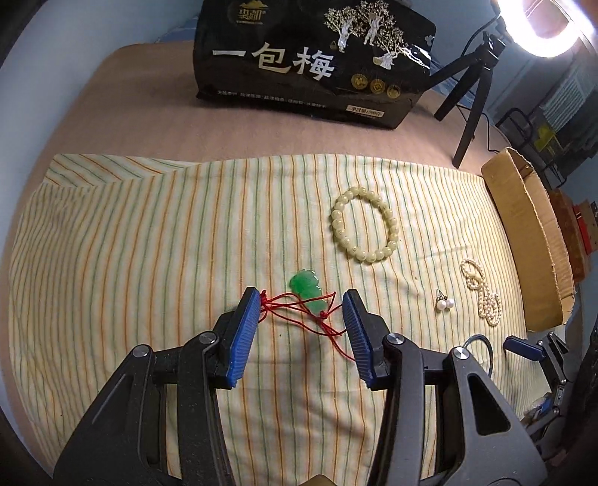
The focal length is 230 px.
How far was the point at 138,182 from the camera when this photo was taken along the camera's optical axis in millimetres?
138

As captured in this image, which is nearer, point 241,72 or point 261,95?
point 241,72

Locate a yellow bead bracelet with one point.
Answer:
[364, 224]

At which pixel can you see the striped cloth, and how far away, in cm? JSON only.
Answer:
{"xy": [150, 243], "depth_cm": 12.6}

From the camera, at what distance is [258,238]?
0.481ft

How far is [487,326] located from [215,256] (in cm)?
25.5

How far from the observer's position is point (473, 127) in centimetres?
21.6

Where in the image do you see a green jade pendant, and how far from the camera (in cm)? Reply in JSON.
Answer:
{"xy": [307, 290], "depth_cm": 14.1}

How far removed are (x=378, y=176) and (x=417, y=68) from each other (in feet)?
0.450

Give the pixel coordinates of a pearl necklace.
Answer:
(482, 292)

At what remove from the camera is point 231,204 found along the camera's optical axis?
0.151 meters

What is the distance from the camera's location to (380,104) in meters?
0.203

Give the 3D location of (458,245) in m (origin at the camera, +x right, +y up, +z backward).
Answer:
(0.157, -0.009, -0.188)

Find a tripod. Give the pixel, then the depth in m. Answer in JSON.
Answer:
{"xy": [476, 107], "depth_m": 0.195}

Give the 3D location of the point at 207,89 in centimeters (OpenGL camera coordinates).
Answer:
(-9.0, 14.3, -17.9)

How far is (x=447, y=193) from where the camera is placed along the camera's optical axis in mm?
215

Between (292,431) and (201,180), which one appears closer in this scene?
(292,431)

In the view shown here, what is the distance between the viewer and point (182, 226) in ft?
0.447

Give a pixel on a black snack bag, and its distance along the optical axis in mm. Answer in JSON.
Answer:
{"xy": [314, 60], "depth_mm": 163}

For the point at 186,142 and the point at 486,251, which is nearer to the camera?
the point at 186,142

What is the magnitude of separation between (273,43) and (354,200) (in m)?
0.157

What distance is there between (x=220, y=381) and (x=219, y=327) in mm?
27

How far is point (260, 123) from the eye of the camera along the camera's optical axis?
194mm
